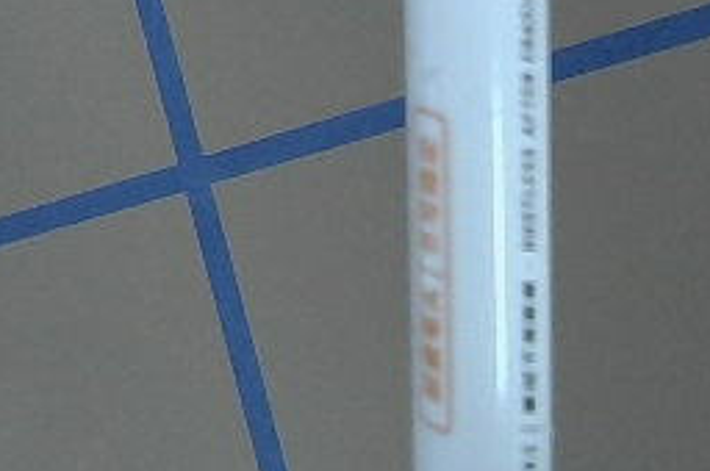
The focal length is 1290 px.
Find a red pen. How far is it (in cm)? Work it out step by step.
Position in the image: (478, 223)
Edges: (409, 225), (551, 223)
Apparent size = √((551 − 409)² + (225 − 223)²) = 142 px
Actual size ≈ 1.4 cm
Distance = focal length × actual size / apparent size = 1290 × 1.4 / 142 = 12.7 cm
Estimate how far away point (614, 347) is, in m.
0.416
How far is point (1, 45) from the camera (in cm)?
48.1
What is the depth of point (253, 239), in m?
0.453
